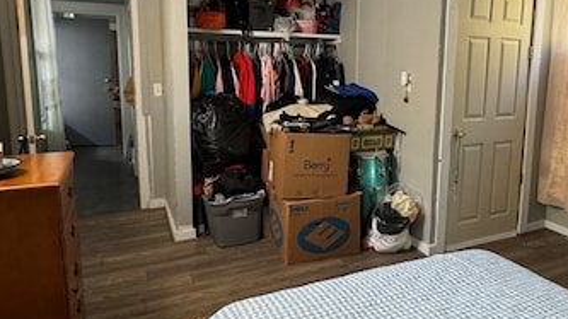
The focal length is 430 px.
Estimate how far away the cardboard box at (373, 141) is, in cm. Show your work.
Edge pixels: (350, 141), (395, 137)
Real size ≈ 36.5 cm
Size in the image = √((395 − 350)² + (141 − 137)²) = 45 px
Depth = focal length × real size ÷ size in the image = 430 × 36.5 ÷ 45 = 348.8 cm
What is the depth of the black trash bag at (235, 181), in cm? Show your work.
Edge pixels: (207, 190), (262, 183)
Real size ≈ 44.2 cm
Size in the image = √((262 − 207)² + (190 − 183)²) = 55 px
Depth = focal length × real size ÷ size in the image = 430 × 44.2 ÷ 55 = 345.6 cm
